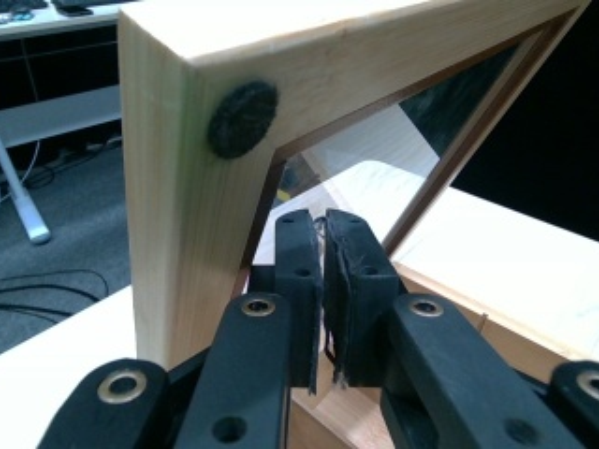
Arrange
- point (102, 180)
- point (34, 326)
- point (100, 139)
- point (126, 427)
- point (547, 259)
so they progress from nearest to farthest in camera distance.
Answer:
point (126, 427)
point (547, 259)
point (34, 326)
point (102, 180)
point (100, 139)

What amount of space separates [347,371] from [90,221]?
173.0cm

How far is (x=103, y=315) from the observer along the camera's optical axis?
0.38 metres

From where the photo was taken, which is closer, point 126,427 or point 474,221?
point 126,427

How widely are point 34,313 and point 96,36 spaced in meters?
1.10

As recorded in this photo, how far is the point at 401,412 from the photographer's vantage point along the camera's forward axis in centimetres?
7.4

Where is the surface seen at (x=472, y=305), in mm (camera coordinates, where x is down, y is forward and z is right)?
(58, 293, 123)

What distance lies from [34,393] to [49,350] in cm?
4.3

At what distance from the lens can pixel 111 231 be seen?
1537 millimetres

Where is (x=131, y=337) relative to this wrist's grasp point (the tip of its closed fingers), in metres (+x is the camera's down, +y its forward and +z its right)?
(0.097, 0.249, -0.159)

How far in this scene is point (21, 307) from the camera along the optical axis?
1221 millimetres

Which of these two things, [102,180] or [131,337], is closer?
[131,337]

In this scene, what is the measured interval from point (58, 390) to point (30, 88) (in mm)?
1648

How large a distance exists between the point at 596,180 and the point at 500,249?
0.48 meters

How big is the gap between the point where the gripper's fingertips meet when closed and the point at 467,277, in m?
0.36

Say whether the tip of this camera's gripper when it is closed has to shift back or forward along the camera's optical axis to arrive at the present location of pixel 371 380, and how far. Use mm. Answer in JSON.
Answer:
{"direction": "back", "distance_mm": 30}

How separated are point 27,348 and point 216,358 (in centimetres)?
38.4

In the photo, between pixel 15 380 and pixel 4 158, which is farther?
pixel 4 158

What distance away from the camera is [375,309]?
7.8 centimetres

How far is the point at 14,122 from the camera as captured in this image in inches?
60.84

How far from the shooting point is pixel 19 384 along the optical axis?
32.2 centimetres

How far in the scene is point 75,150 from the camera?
6.623 ft

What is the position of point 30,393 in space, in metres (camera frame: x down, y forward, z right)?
(0.137, 0.315, -0.217)

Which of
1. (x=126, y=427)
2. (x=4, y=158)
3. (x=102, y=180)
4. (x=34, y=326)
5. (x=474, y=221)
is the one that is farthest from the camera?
(x=102, y=180)

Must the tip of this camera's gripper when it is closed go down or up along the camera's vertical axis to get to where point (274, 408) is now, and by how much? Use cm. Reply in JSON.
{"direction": "down", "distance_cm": 1.7}

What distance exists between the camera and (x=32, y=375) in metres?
0.33

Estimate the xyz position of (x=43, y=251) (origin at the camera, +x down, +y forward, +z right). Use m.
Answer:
(0.099, 1.437, -0.938)
